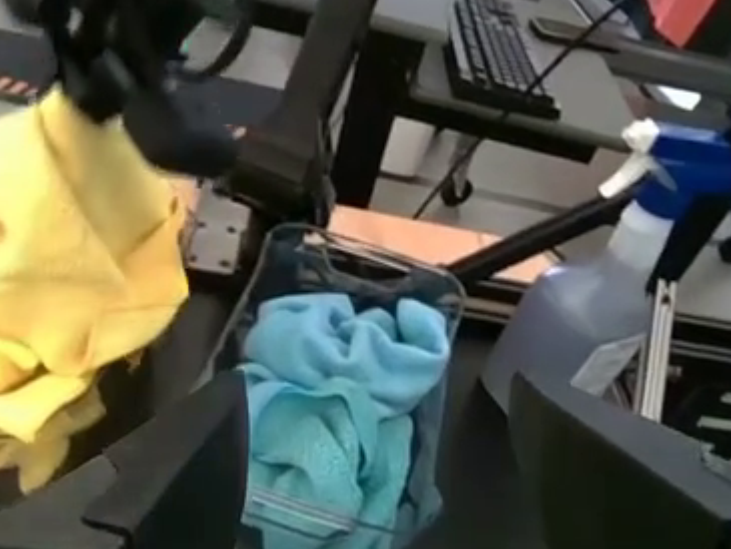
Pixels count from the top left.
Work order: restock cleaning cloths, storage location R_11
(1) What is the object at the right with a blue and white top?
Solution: A spray bottle
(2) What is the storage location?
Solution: R_11
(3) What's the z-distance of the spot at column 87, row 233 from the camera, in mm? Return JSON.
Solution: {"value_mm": 372}
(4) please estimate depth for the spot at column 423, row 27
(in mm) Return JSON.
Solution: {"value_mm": 898}
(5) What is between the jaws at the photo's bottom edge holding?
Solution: Nothing is clearly gripped
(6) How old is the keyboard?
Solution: The photo can't show how old the keyboard is.
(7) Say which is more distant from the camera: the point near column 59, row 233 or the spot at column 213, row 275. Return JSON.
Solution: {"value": "spot at column 213, row 275"}
